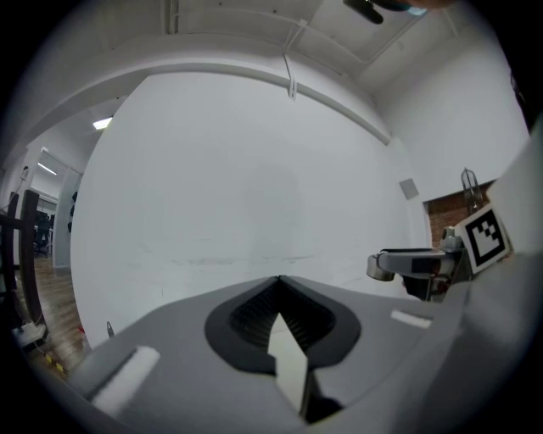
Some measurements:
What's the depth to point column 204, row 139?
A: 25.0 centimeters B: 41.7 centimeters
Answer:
B: 41.7 centimeters
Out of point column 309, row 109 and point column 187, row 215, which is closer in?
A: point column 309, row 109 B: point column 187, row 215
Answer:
B: point column 187, row 215
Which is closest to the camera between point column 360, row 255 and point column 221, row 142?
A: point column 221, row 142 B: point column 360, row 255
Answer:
A: point column 221, row 142
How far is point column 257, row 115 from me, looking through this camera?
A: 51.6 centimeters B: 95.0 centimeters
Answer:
A: 51.6 centimeters
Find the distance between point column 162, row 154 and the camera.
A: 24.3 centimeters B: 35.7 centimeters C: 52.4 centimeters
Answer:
B: 35.7 centimeters
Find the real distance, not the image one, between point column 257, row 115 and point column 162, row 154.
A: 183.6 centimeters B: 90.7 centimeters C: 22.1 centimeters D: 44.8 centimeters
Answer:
D: 44.8 centimeters
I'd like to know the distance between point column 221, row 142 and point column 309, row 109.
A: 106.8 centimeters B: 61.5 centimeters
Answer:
B: 61.5 centimeters
